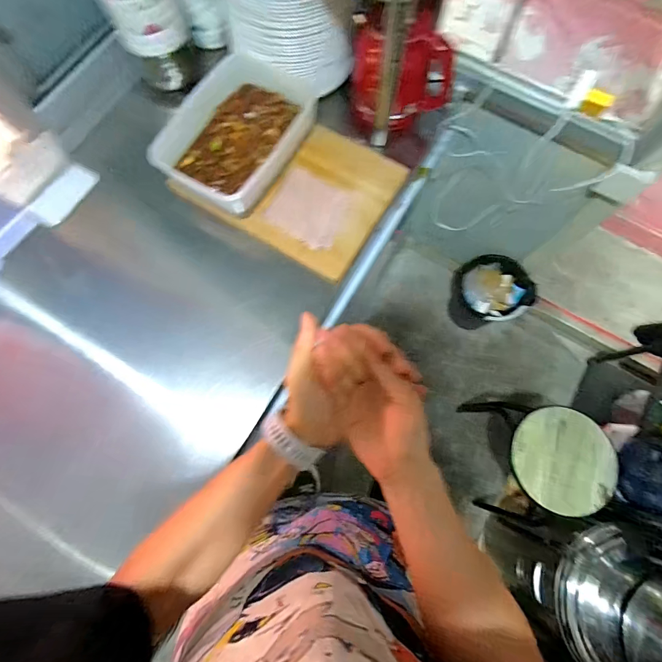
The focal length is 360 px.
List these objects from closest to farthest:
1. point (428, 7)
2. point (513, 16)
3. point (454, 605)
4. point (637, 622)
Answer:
point (454, 605) → point (428, 7) → point (637, 622) → point (513, 16)

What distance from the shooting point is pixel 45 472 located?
3.576 feet

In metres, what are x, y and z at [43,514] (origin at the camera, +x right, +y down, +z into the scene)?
(-0.882, 0.563, 1.109)

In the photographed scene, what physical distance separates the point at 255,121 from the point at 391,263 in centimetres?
96.3

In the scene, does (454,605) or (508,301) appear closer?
(454,605)

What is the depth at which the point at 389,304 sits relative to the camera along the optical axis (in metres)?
1.68

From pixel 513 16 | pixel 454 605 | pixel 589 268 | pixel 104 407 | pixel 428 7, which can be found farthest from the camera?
pixel 513 16

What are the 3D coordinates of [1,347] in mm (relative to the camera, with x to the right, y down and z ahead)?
(-808, 40, 885)

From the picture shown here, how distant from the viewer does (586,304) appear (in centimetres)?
170.2

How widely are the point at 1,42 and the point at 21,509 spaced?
46.13 inches

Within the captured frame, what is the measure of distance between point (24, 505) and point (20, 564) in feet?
0.60

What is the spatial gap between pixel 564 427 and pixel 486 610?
85.0cm

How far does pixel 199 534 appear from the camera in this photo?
0.34 meters

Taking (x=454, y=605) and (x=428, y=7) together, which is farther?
(x=428, y=7)

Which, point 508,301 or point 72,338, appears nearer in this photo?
point 72,338

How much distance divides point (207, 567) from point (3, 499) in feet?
3.52

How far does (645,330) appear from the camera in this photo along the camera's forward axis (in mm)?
1265

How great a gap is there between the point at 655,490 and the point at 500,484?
552 mm

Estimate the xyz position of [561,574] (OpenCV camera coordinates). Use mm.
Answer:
(585, 618, 916)

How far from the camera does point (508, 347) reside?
149.0cm

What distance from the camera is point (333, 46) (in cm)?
72.6

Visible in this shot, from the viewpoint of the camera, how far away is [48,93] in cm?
72.7

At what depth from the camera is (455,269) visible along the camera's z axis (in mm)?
1553
